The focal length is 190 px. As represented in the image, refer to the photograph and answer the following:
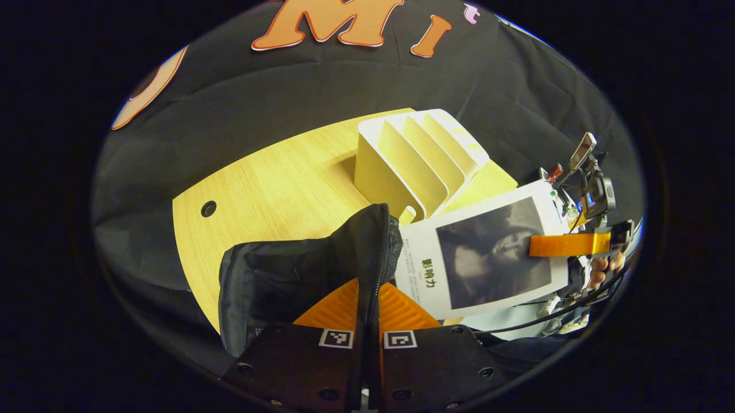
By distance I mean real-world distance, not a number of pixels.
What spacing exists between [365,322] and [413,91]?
0.876m

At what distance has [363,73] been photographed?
45.0cm

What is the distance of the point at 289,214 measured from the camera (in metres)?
0.423

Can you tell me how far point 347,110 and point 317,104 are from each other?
5.48 inches

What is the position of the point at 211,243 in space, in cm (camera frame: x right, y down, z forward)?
(-40.2, 9.6, 34.3)

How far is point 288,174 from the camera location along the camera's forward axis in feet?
1.604

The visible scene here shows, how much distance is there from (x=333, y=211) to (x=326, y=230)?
0.190 feet

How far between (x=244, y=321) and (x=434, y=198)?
19.67 inches

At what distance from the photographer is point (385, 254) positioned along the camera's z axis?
0.128 m

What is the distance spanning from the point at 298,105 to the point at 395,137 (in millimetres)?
337

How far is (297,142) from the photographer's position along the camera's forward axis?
56.3cm

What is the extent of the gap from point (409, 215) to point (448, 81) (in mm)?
805

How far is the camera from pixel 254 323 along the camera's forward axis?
23.0 cm

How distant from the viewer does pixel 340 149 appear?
56.4 cm

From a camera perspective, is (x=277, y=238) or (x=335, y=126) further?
(x=335, y=126)

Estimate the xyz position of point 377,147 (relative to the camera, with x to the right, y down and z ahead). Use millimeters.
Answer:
(29, -186, 447)

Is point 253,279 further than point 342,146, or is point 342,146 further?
point 342,146

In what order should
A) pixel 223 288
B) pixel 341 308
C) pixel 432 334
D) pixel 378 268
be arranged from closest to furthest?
pixel 432 334 < pixel 341 308 < pixel 378 268 < pixel 223 288

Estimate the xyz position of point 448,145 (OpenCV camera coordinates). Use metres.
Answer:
(0.239, -0.215, 0.463)

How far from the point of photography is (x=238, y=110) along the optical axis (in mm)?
336

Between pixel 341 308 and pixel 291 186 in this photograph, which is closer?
pixel 341 308

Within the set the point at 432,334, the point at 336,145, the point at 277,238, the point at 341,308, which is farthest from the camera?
the point at 336,145

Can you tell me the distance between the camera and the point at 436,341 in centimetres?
5.8
